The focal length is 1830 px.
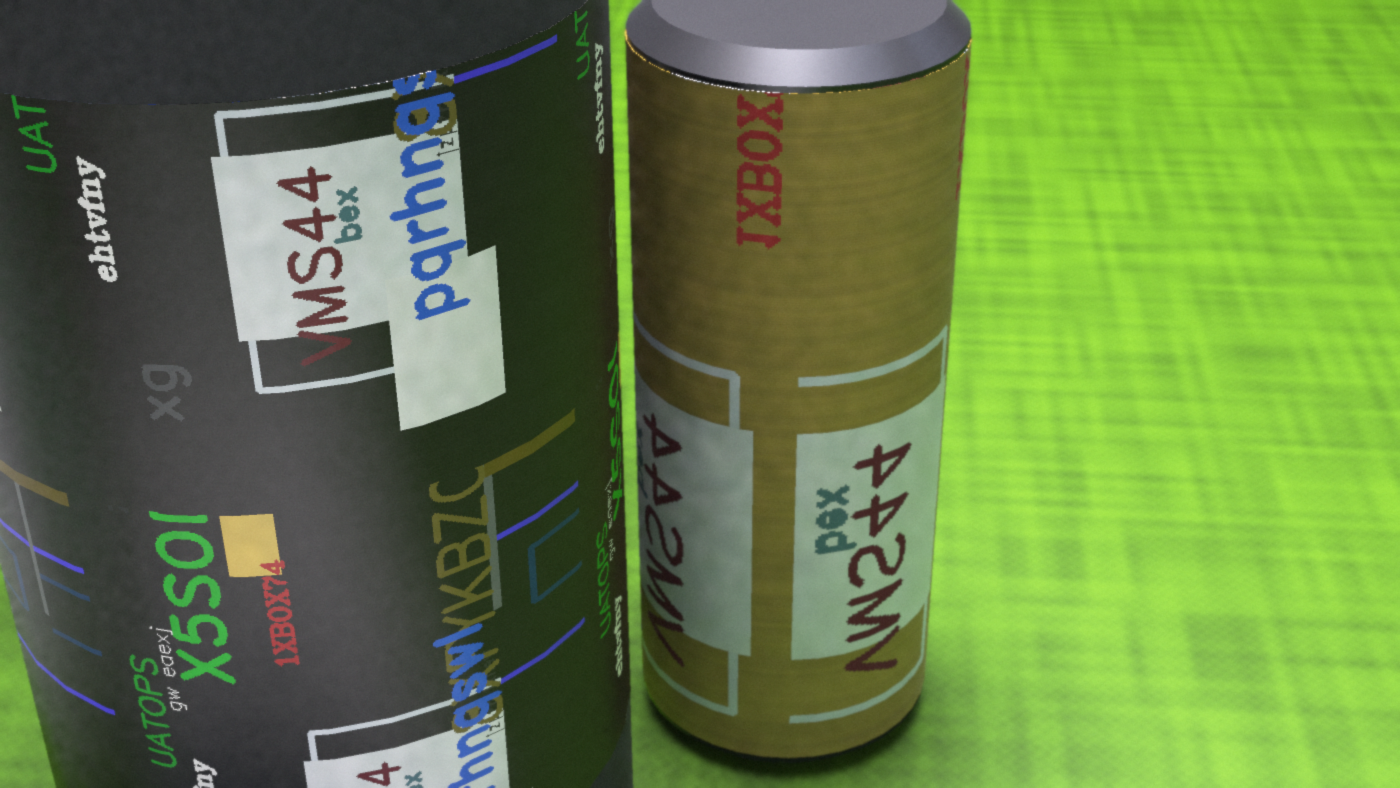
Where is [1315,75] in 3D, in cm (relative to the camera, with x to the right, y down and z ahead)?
(20.7, -10.7, 61.8)

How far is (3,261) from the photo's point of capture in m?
0.20

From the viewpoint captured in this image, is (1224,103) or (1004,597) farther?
(1224,103)

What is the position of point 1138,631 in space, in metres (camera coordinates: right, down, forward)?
(0.086, 0.047, 0.361)

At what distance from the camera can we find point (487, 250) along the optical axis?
21.0cm

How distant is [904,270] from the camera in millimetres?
279

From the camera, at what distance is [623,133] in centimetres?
57.8

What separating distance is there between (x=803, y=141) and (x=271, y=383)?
0.302ft

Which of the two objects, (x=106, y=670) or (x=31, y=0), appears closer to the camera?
(x=31, y=0)

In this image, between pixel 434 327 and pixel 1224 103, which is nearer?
pixel 434 327

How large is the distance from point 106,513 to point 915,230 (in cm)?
12.5

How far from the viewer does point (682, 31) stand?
267 millimetres

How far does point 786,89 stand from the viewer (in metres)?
0.26

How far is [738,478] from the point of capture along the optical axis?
294mm

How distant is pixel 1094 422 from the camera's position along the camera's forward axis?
16.84 inches

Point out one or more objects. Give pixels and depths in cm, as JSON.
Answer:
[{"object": "can", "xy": [791, 357], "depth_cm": 28.1}]

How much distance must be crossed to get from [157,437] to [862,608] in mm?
138

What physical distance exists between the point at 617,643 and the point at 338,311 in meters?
0.08
